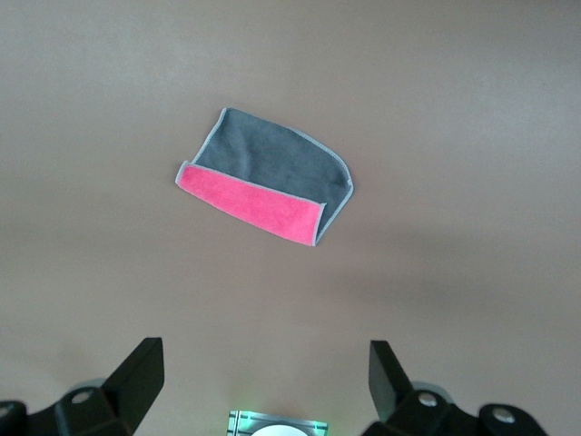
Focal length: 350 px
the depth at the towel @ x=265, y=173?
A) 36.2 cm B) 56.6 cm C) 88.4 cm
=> B) 56.6 cm
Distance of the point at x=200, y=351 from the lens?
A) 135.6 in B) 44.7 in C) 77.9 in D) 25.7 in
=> D) 25.7 in
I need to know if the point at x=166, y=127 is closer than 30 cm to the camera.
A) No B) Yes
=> A) No
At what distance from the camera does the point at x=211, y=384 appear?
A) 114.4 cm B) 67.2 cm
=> B) 67.2 cm
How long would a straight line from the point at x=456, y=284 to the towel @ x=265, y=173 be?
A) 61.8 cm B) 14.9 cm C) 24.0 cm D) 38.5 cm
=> D) 38.5 cm
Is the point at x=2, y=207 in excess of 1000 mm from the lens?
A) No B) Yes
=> A) No
